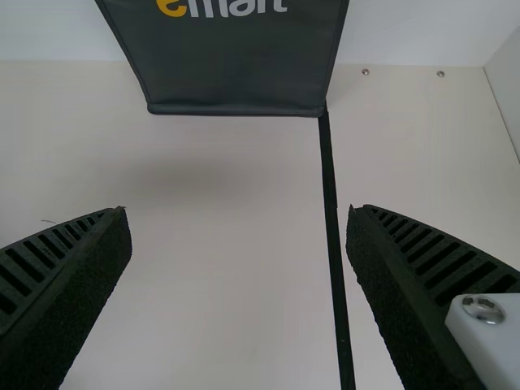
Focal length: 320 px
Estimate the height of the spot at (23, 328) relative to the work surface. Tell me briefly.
Its height is 359mm.
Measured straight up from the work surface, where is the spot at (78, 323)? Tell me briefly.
Its height is 341mm.
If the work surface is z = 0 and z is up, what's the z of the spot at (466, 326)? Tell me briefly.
It's 364mm up.
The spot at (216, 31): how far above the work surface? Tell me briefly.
It's 153mm up.
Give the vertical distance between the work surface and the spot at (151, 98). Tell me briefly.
Its height is 27mm.
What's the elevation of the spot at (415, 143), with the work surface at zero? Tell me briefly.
Its height is 0mm.
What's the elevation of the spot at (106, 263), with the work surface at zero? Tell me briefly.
Its height is 331mm.
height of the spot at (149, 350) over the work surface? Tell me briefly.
Its height is 0mm.
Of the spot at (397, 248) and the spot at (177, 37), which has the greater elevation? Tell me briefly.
The spot at (397, 248) is higher.
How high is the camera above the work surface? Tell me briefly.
The camera is at 428mm.
